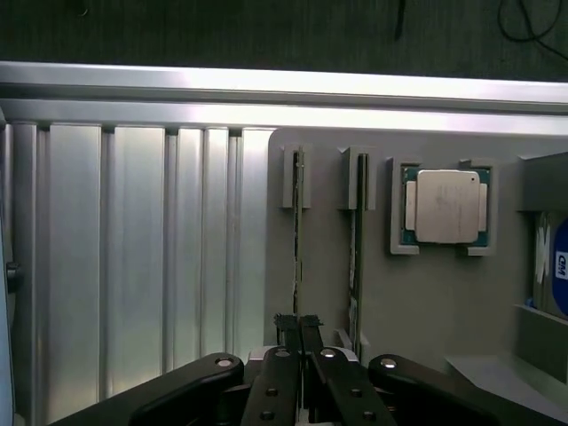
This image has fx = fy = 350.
The distance of point x=532, y=275 from the square silver processor at x=441, y=205 is about 82 millimeters.
The camera sees the square silver processor at x=441, y=205 at a depth of 204 millimeters.
Point x=223, y=46 sits deeper in the scene than the silver hard drive at x=556, y=266, by 845 millimeters.
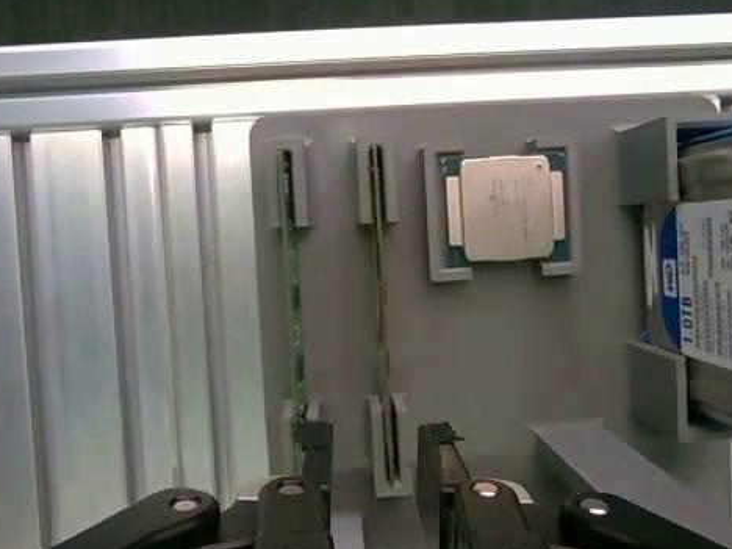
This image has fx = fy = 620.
The distance of the grey holder at x=495, y=352 from the square silver processor at x=504, y=210 is about 63 millimeters.
The camera sees the square silver processor at x=504, y=210 at a depth of 256 millimeters.
The grey holder at x=495, y=352 sits deeper in the scene than point x=715, y=132, by 38 millimeters.
